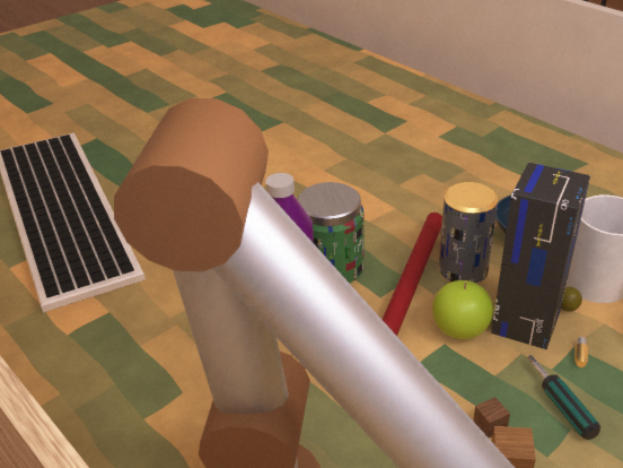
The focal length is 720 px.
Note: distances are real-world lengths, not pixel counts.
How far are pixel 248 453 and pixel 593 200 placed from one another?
0.557 meters

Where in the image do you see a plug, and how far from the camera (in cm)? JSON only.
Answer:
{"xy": [581, 352], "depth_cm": 80.3}

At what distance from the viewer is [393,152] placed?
3.968 ft

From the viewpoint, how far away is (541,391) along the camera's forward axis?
2.555 feet

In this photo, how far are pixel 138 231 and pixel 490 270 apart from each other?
60.7cm

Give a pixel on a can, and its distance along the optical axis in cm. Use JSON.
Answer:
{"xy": [467, 232], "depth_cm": 87.3}

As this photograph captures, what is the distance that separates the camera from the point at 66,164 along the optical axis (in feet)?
3.900

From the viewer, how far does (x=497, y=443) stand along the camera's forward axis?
683 millimetres

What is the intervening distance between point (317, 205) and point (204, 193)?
46.8cm

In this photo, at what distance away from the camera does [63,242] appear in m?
1.019

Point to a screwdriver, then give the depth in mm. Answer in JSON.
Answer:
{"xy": [568, 404], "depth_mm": 736}

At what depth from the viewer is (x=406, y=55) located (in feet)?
5.105

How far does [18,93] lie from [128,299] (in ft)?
2.296

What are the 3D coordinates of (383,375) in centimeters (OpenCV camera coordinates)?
(4.6, 9.2, 46.3)

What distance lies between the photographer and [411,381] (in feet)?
1.540

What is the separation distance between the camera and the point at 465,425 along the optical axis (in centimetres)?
48.0

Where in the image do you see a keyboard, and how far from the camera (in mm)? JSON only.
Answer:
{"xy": [64, 223], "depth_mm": 1057}

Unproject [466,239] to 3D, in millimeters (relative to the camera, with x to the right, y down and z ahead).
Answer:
(191, 6, 879)
